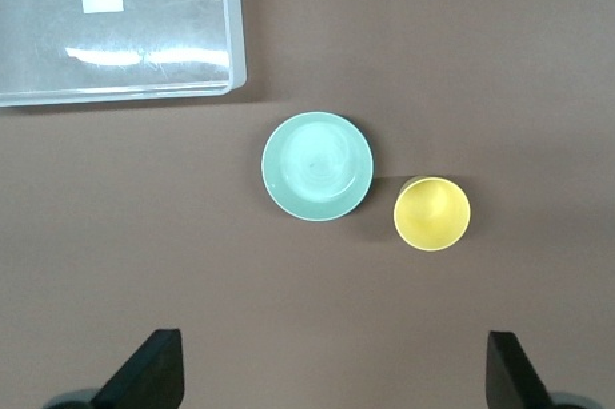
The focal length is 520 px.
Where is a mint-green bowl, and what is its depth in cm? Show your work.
Location: (316, 157)
Opposite edges: (262, 166), (372, 166)
Size in the image = 372 - 262 = 110 px
Physical size ≈ 12.1 cm
Distance = focal length × physical size / size in the image = 520 × 12.1 / 110 = 57.2 cm
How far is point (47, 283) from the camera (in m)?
0.61
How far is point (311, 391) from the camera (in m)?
0.64
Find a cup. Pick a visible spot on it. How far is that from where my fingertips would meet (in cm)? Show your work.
Where the fingertips would meet: pixel (334, 362), depth ≈ 16.4 cm
Cup: pixel (432, 207), depth ≈ 57.1 cm
Forward = object depth - fingertip depth = 57.1 - 16.4 = 40.7 cm
Right of the fingertips ≈ 8.3 cm
Down from the fingertips ≈ -1.8 cm
Distance = √(forward² + right² + down²) = √(40.7² + 8.3² + (-1.8)²) = 41.6 cm
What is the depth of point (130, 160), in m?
0.60
